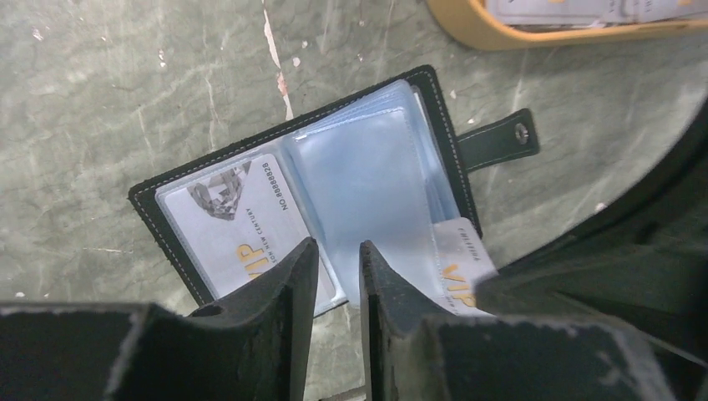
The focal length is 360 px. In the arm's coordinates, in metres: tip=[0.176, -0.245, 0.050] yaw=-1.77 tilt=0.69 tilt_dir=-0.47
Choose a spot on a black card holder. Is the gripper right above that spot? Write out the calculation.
Black card holder: at (509, 142)
Where the gripper would land: (326, 223)
Gap right in the image ≈ 0.104 m
Gap up in the image ≈ 0.039 m
Image right, in the arm's axes = (cos(yaw), sin(yaw)) = (cos(-1.77), sin(-1.77)) = (-0.198, -0.980)
Image up, in the arm's axes = (-sin(yaw), cos(yaw)) = (0.980, -0.198)
Move = gap right × image right + gap up × image up = 0.104 × (-0.198, -0.980) + 0.039 × (0.980, -0.198) = (0.018, -0.110) m
Target = tip + move = (0.176, -0.245) + (0.018, -0.110) = (0.194, -0.355) m
Length of the move = √(0.018² + (-0.110)²) = 0.111 m
Lined up (within 0.02 m)? 0.111 ≥ 0.02, so no
